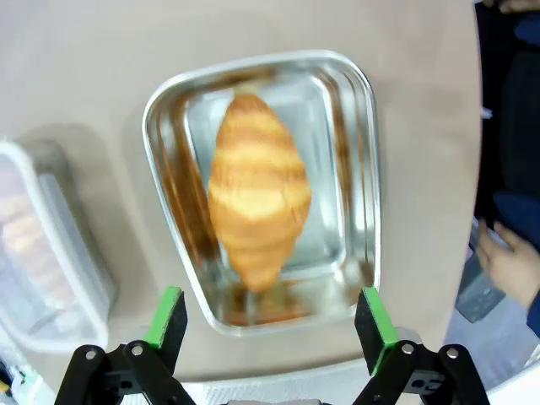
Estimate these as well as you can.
Q1. Is the croissant's width bigger than 40 mm?
A) No B) Yes
A1. B) Yes

Q2. How far is the croissant from me, looking through this camera?
A) 331 mm B) 180 mm
A2. B) 180 mm

Q3. Give me the range from the camera to the uncovered steel container.
A) 178 mm B) 321 mm
A3. A) 178 mm

